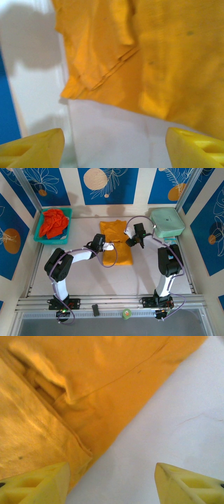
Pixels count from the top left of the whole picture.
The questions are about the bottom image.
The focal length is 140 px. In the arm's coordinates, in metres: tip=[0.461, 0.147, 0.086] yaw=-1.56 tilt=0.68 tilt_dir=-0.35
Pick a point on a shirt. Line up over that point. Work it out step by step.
Shirt: at (87, 388)
Where the gripper would land: (97, 458)
Gap right in the picture ≈ -0.013 m
Gap up in the picture ≈ 0.080 m
Picture right, in the arm's axes = (cos(yaw), sin(yaw)) = (cos(-1.56), sin(-1.56)) = (0.011, -1.000)
Picture up, in the arm's axes = (-sin(yaw), cos(yaw)) = (1.000, 0.011)
Move = gap right * picture right + gap up * picture up = -0.013 * (0.011, -1.000) + 0.080 * (1.000, 0.011) = (0.080, 0.014) m
New position = tip + move = (0.461, 0.147) + (0.080, 0.014) = (0.541, 0.161) m
Length of the move = sqrt(0.080^2 + 0.014^2) = 0.081 m
Lined up before the move (within 0.02 m)? 0.081 >= 0.02, so no
